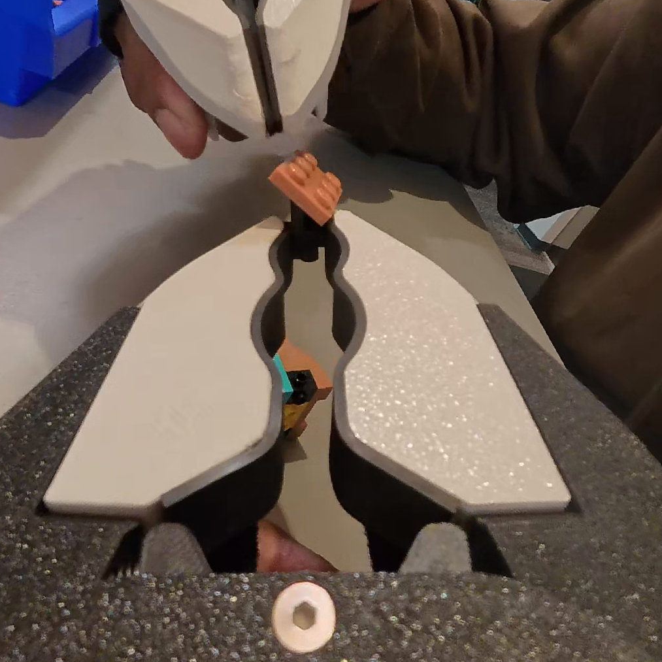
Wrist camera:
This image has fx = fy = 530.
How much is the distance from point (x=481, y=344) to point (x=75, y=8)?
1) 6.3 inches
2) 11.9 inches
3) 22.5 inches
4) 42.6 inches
2)
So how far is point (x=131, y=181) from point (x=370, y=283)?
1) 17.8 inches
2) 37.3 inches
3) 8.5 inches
3)
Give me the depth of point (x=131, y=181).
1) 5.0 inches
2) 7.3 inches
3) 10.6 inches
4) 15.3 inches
3)
